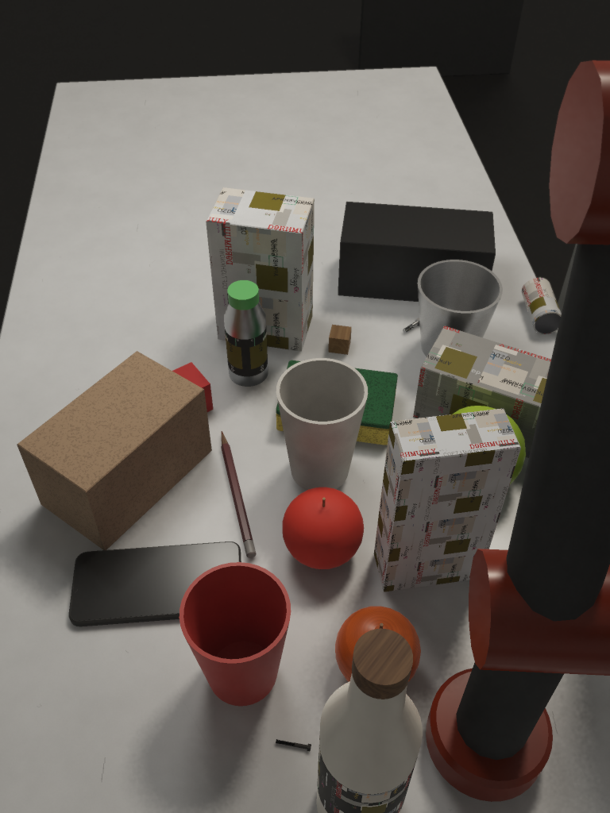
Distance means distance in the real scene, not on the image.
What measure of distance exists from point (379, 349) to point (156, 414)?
0.29 m

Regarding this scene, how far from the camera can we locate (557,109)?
2978mm

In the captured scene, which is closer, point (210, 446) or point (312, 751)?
point (312, 751)

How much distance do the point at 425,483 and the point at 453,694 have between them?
15.8 centimetres

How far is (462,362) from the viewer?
0.77 m

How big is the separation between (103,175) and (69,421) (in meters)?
0.55

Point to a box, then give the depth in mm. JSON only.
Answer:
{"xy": [265, 259], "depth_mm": 804}

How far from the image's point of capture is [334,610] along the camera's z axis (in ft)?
2.21

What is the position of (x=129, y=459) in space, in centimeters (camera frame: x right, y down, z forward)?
(-14.8, 4.5, 67.9)

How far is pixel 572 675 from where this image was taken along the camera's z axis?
0.64m

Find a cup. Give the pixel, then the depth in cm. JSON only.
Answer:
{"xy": [237, 629], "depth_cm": 64.0}

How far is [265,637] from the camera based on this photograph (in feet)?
2.09

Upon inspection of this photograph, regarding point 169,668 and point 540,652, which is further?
point 169,668

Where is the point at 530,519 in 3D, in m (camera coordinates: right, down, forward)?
(0.112, 0.056, 0.402)

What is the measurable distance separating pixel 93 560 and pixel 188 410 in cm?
15.4

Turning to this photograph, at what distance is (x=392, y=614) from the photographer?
612 mm

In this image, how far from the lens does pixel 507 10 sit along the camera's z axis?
298.6 cm

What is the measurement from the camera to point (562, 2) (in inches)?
143.77

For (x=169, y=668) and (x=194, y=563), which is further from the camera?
(x=194, y=563)
